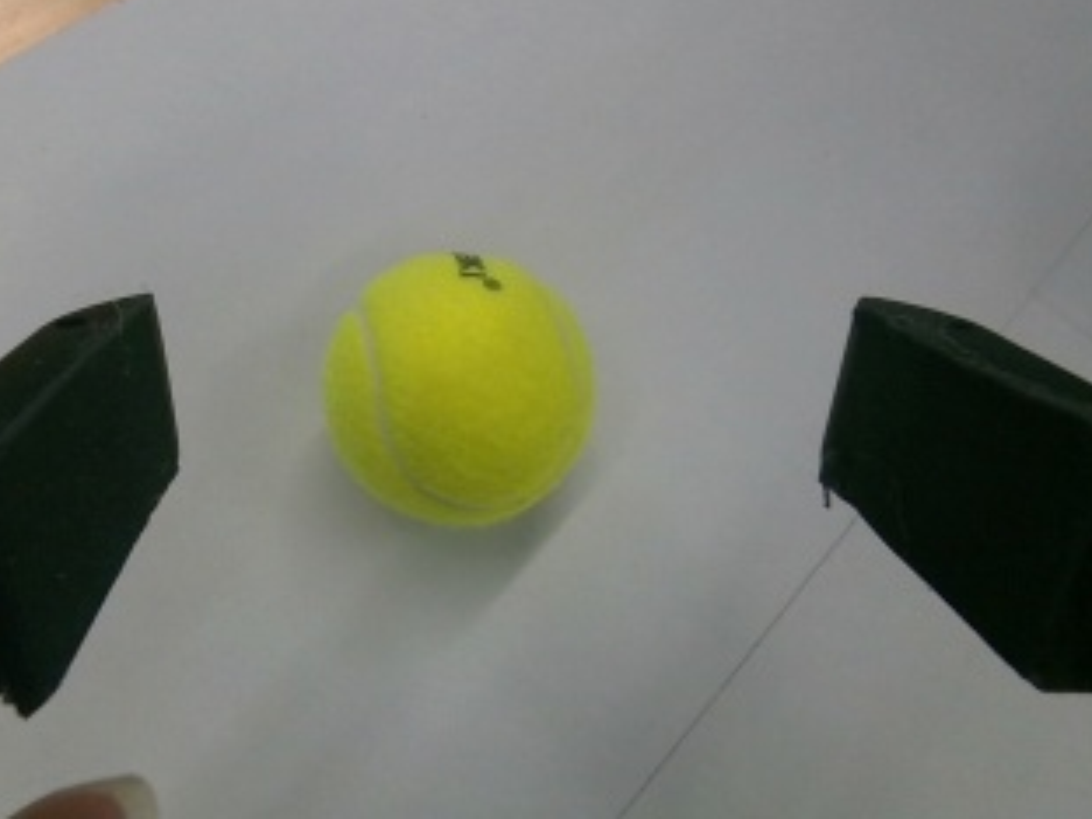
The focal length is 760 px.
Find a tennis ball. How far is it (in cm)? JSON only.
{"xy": [460, 383], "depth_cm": 15.8}
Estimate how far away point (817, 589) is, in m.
0.21
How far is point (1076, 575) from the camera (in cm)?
6.6
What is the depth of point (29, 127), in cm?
24.7
